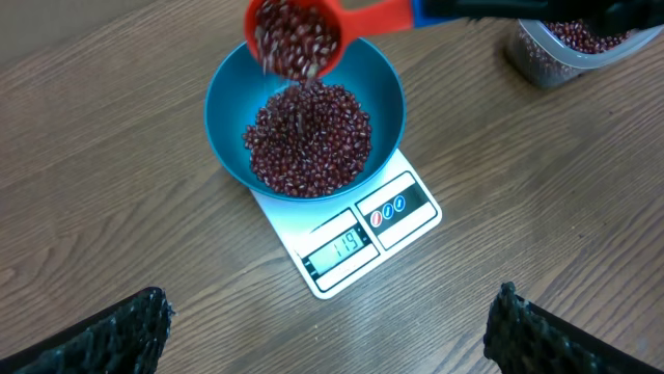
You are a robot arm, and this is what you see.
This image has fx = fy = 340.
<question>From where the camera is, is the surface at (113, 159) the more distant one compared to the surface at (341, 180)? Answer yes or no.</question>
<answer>yes</answer>
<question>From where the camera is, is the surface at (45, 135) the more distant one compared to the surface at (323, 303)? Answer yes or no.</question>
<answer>yes</answer>
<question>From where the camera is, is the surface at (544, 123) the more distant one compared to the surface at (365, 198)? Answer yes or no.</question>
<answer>yes</answer>
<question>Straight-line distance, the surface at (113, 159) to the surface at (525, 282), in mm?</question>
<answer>around 459 millimeters</answer>
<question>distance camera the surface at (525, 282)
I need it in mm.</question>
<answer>around 337 millimeters</answer>
